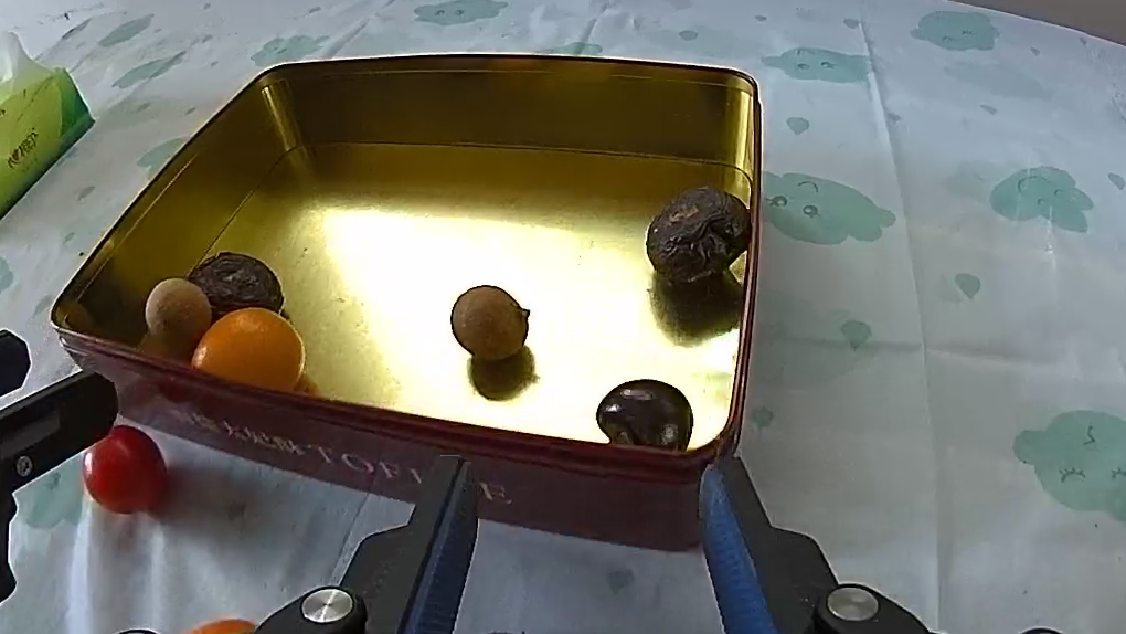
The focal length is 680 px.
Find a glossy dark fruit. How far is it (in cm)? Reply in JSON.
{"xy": [644, 414], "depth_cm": 18.6}
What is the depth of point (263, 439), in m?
0.188
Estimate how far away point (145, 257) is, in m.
0.240
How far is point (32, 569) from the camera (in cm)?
17.3
